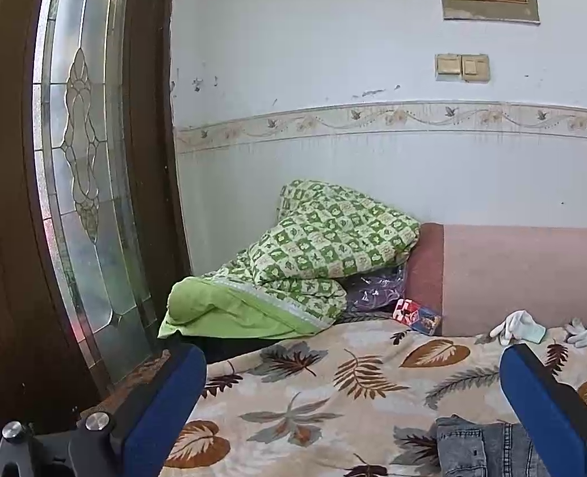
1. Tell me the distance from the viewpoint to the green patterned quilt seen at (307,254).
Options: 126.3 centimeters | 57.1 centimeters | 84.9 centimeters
84.9 centimeters
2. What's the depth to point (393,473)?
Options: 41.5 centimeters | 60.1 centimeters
41.5 centimeters
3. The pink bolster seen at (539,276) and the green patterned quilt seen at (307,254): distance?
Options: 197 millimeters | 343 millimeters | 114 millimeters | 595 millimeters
595 millimeters
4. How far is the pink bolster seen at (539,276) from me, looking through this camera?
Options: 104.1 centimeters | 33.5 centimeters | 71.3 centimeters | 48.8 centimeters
71.3 centimeters
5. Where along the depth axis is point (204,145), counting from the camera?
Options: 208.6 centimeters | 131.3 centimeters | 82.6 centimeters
131.3 centimeters
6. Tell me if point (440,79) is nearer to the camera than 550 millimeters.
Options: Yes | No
No
